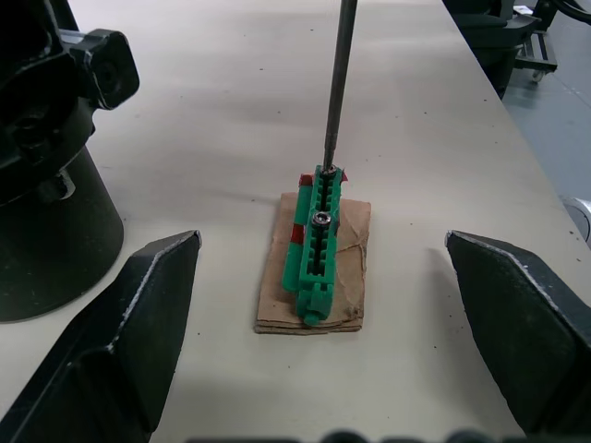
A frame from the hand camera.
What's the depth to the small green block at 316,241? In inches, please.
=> Maybe 3.8 inches.
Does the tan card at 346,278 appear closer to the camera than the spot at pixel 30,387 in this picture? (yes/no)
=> No
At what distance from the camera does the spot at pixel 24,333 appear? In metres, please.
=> Depth: 0.093 metres.
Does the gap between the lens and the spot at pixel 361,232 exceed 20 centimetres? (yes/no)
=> No
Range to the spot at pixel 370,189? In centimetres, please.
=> 13.2 centimetres from the camera.
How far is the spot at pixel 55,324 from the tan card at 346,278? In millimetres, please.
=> approx 79 millimetres
